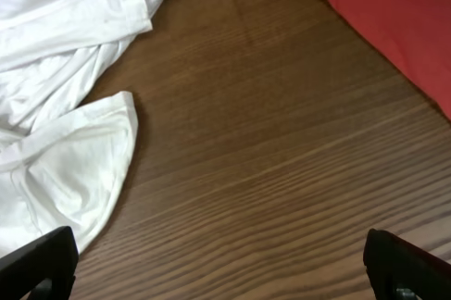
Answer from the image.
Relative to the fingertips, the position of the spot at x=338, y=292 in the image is lower.
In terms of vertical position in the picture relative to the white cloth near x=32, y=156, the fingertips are further down.
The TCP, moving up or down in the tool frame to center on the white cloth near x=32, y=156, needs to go 9.1 cm down.
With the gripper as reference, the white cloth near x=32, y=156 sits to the left.
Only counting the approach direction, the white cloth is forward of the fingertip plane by 21.8 cm.
